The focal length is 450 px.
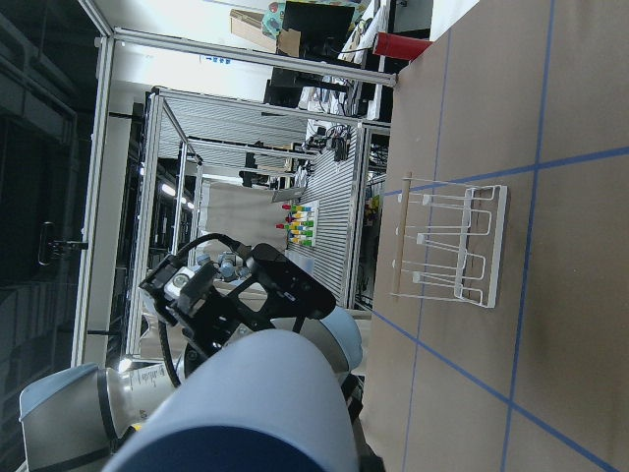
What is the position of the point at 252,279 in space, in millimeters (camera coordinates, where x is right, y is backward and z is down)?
(-55, -398, 40)

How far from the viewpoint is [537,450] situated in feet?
2.247

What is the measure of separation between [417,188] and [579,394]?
735 millimetres

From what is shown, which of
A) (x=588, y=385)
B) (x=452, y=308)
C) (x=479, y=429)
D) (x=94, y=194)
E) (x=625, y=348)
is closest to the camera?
(x=625, y=348)

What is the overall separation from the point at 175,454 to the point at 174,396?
0.029 meters

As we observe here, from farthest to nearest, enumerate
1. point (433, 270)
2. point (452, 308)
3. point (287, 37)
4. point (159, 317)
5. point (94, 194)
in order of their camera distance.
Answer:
point (287, 37)
point (94, 194)
point (433, 270)
point (452, 308)
point (159, 317)

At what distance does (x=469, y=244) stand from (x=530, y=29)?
0.412 meters

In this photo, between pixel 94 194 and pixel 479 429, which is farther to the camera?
pixel 94 194

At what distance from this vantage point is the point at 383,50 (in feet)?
4.538

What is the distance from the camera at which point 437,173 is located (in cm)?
112.7

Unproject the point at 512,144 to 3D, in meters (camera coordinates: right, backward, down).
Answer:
(0.360, -0.825, -0.164)

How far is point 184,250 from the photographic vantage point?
0.331 metres

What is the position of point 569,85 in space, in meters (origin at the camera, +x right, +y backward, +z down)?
(0.389, -0.691, -0.228)

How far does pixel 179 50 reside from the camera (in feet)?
4.860

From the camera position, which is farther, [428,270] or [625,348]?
[428,270]

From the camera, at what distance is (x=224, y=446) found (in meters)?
0.172

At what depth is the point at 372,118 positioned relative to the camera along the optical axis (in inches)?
86.80

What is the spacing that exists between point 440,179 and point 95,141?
1.136 meters

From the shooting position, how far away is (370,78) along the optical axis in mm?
1513

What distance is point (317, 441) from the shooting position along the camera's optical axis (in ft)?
0.409

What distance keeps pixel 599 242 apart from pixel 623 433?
237 mm

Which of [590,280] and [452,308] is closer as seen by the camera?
[590,280]

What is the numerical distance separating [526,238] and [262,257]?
54.6cm
